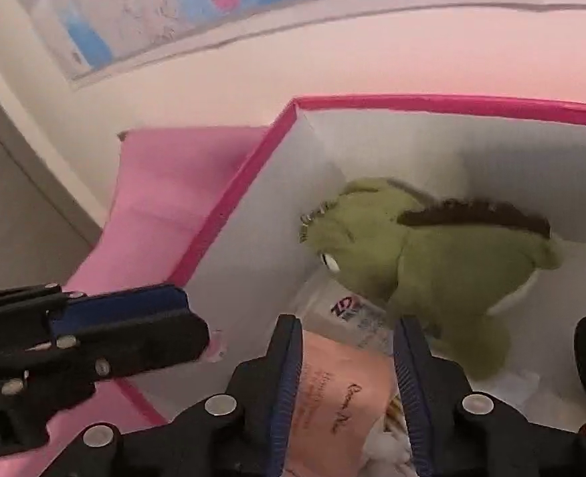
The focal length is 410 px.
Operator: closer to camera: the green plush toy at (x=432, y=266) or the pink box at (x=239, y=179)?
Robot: The green plush toy.
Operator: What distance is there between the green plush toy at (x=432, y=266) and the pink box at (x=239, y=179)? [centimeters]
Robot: 10.2 cm.
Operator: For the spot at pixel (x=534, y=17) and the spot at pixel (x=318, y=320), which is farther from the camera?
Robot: The spot at pixel (x=318, y=320).
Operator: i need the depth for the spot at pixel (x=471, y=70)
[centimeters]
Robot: 18.6 cm.
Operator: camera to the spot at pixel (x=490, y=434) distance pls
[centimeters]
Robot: 6.5 cm.
